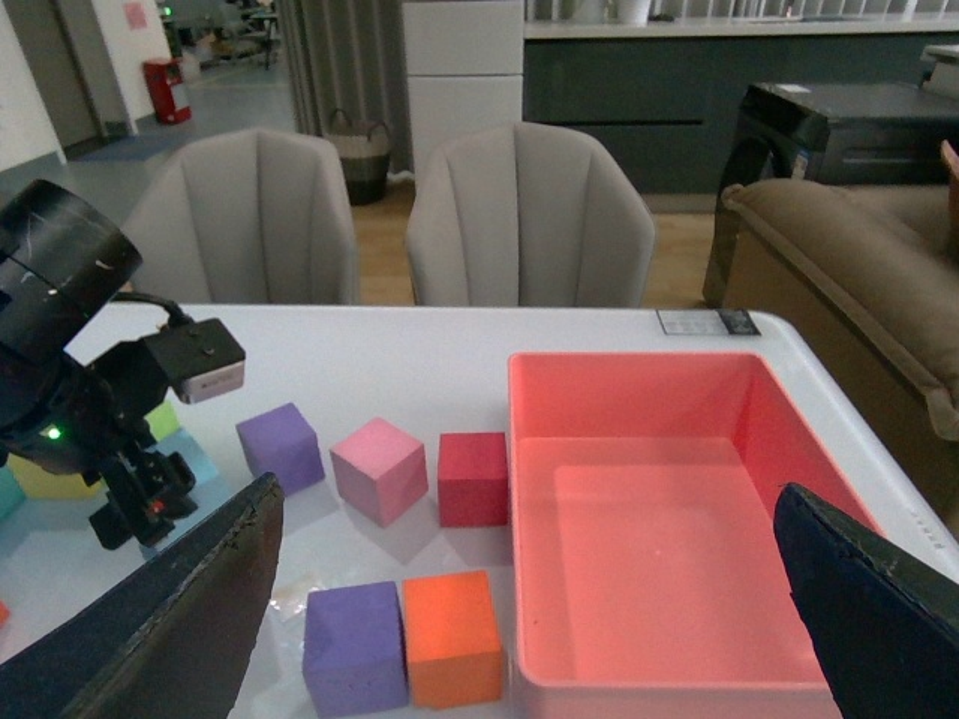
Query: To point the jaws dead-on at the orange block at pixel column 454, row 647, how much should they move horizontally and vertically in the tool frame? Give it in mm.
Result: left: 24 millimetres, down: 268 millimetres
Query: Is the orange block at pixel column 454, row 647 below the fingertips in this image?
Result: yes
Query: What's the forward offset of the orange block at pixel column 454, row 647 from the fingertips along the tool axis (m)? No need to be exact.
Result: 0.16 metres
